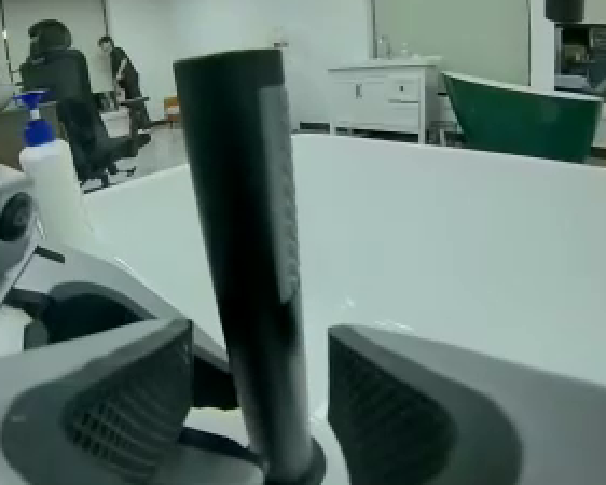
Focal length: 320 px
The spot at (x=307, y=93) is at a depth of 3.77 metres.
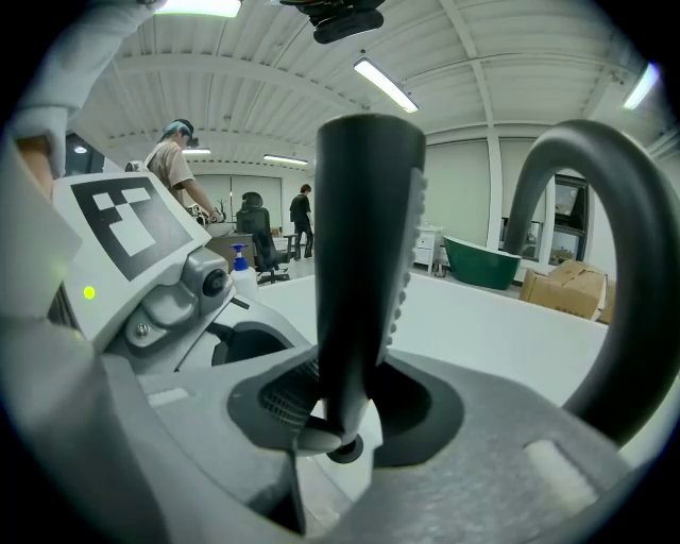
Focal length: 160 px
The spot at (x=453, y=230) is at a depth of 2.79 metres.
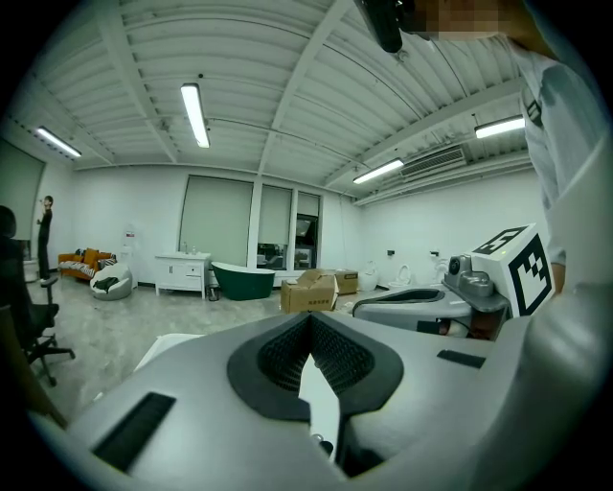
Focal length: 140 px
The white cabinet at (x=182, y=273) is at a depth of 2.18 metres.
